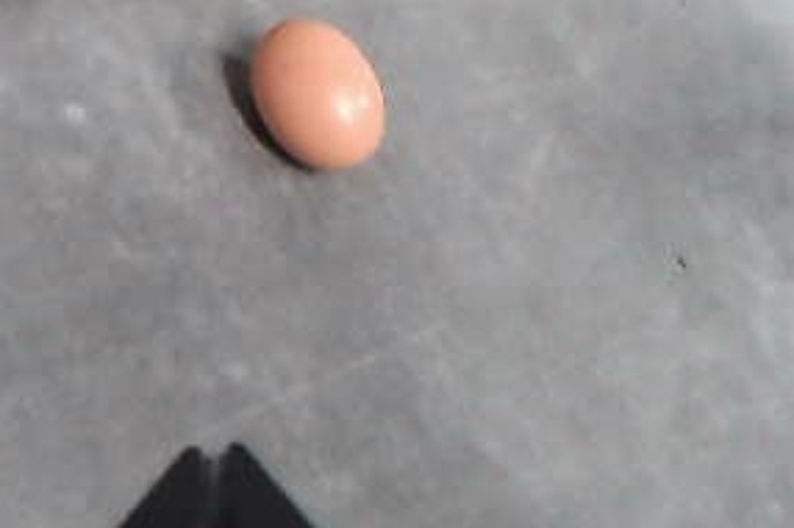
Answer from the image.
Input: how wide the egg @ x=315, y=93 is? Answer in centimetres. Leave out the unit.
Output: 4.8
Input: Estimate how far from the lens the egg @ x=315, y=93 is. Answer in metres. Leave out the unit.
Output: 0.451
